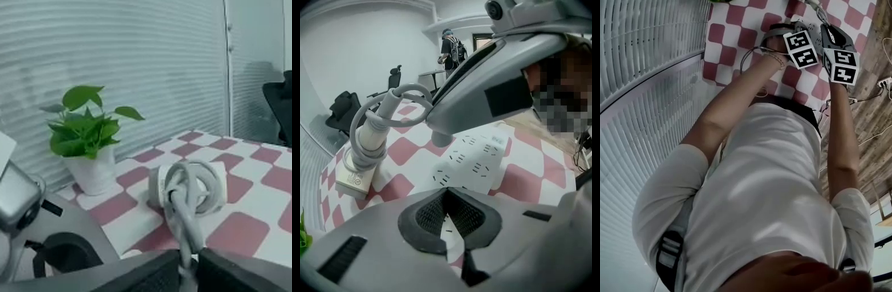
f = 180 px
Q1. How far are pixel x=234, y=32 and pixel x=162, y=234 from each other (cm)?
A1. 102.0

Q2. How far are pixel x=28, y=101 and pixel x=108, y=137 from each other (cm)?
A2. 24.4

Q3. How far are pixel x=286, y=230 and pixel x=76, y=105 from each other (cm)?
A3. 42.7

Q4. Which of pixel x=85, y=188 and pixel x=286, y=230 is the camera farther from?
A4. pixel x=85, y=188

Q5. depth from camera for pixel x=28, y=101
In cm, please.
A5. 42.3

Q6. Can you tell if pixel x=108, y=137 is closer to the camera than pixel x=162, y=234?
A6. No

Q7. For pixel x=76, y=105 and pixel x=234, y=32, which is farther from the camera?
A7. pixel x=234, y=32

